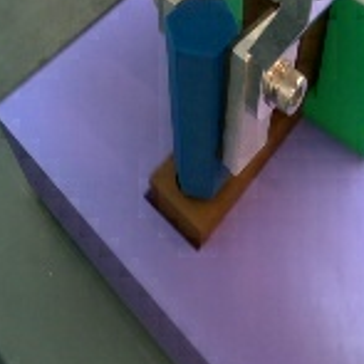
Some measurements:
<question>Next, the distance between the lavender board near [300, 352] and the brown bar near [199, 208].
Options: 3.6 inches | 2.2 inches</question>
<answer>2.2 inches</answer>
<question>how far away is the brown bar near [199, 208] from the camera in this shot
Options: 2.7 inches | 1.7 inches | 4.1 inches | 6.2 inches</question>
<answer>6.2 inches</answer>
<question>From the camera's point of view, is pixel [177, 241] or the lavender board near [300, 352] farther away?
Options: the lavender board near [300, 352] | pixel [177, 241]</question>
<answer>pixel [177, 241]</answer>
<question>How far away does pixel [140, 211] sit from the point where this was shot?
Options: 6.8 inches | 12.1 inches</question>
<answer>6.8 inches</answer>
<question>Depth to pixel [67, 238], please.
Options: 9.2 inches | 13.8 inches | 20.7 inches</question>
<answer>9.2 inches</answer>
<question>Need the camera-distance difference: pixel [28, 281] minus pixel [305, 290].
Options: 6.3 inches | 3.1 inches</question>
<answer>3.1 inches</answer>
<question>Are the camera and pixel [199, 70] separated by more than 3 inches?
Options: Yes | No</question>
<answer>Yes</answer>
